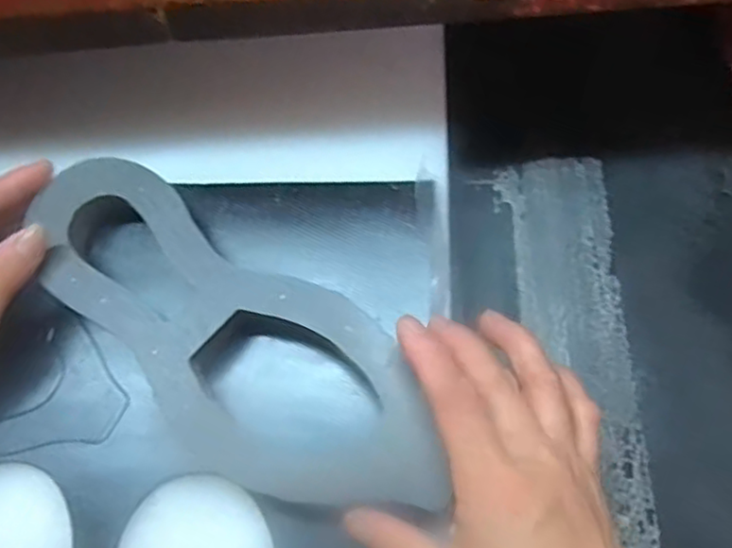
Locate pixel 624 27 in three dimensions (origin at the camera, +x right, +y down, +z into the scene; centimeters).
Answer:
(16.3, -15.6, 40.7)

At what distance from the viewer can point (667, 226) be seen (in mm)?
368

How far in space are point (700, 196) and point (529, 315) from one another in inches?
4.99

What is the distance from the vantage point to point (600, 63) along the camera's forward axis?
40.2 cm

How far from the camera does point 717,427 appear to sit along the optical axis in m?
0.32

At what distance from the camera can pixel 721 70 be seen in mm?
407

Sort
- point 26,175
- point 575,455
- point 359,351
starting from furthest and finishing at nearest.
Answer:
point 26,175, point 359,351, point 575,455

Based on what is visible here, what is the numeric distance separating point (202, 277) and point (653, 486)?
240 mm

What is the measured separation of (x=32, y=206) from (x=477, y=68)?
26.5cm

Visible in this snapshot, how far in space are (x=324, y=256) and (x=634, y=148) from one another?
0.672 feet

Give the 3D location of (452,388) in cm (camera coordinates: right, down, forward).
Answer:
(3.3, 4.3, 24.3)

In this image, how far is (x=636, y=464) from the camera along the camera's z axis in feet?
1.04

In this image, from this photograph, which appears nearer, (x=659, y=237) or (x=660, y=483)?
(x=660, y=483)

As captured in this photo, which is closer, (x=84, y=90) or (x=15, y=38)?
(x=15, y=38)

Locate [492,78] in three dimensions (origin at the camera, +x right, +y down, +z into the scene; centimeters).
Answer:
(7.8, -12.1, 39.8)

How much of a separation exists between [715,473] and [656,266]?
0.11 meters

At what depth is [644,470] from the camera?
317 millimetres

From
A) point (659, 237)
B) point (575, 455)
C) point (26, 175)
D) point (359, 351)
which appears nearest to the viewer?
point (575, 455)

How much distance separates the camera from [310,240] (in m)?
0.34

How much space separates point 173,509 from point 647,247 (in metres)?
0.28

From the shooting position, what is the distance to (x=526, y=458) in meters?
0.24

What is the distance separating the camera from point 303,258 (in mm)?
334
